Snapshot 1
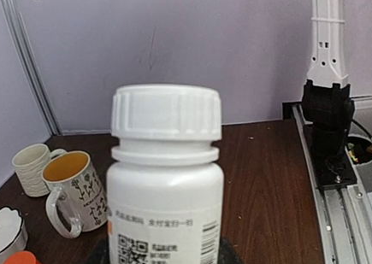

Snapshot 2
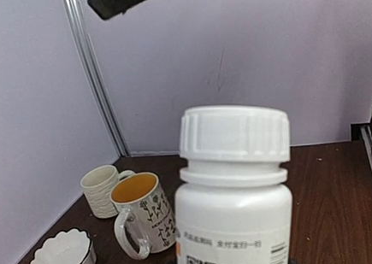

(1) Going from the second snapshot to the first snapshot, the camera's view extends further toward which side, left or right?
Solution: Right.
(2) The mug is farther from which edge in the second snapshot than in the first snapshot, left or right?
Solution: Left.
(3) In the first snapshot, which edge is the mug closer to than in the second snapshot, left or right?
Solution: Left.
